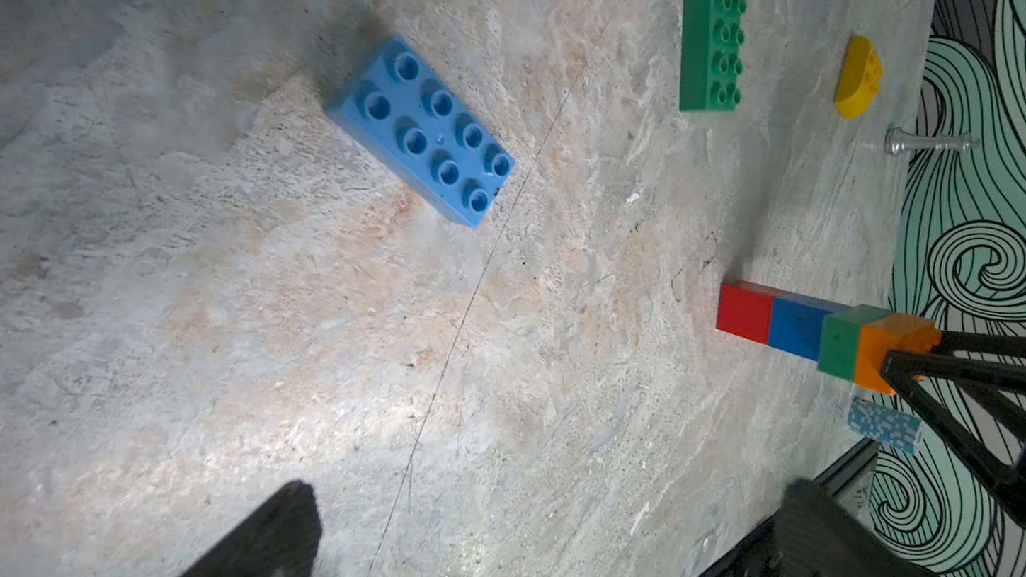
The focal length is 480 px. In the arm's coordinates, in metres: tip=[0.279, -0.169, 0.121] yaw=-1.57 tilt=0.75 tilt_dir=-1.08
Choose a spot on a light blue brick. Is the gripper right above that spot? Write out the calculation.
Light blue brick: pixel (397, 110)
Spot straight below the gripper: (357, 334)
Gap right in the picture ≈ 0.010 m
Gap up in the picture ≈ 0.077 m
Picture right, in the arm's axes = (cos(yaw), sin(yaw)) = (cos(-1.57), sin(-1.57)) = (0.001, -1.000)
Picture up, in the arm's axes = (-sin(yaw), cos(yaw)) = (1.000, 0.001)
Move = gap right × picture right + gap up × picture up = 0.010 × (0.001, -1.000) + 0.077 × (1.000, 0.001) = (0.077, -0.010) m
Goal = tip + move = (0.279, -0.169) + (0.077, -0.010) = (0.356, -0.179) m
Length of the move = √(0.077² + (-0.010)²) = 0.078 m
Lined up (within 0.02 m)? 0.078 ≥ 0.02, so no
